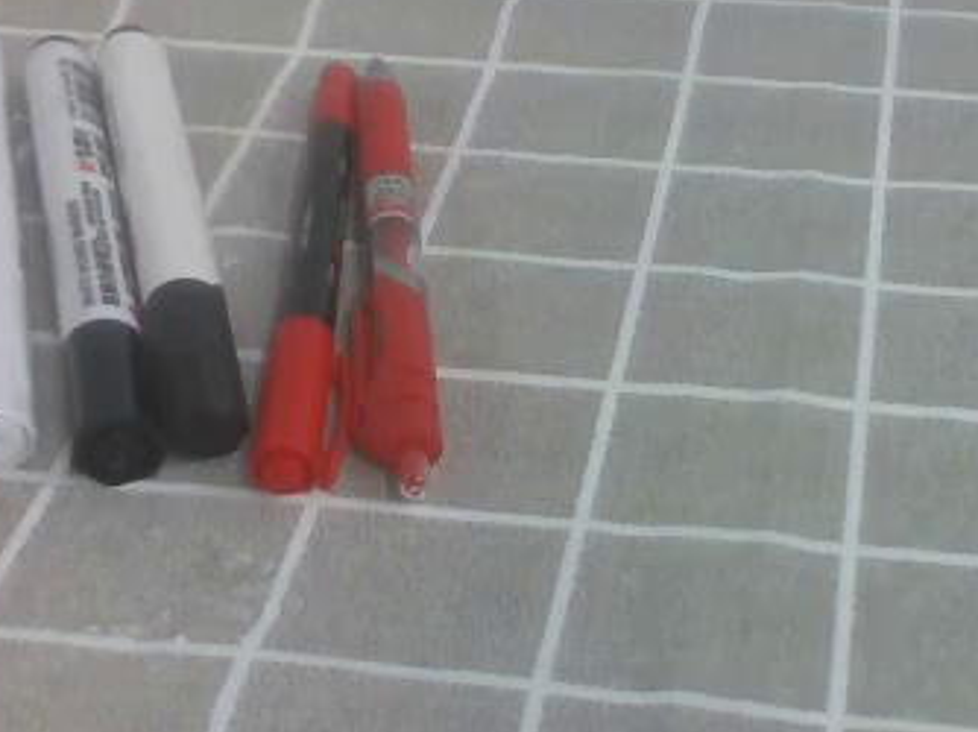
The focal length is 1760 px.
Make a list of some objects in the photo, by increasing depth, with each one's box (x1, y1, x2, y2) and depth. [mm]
1. red pen: [252, 64, 357, 495], 314 mm
2. white marker: [26, 38, 164, 486], 316 mm
3. red pen: [348, 61, 445, 498], 322 mm
4. white marker: [97, 26, 249, 457], 328 mm

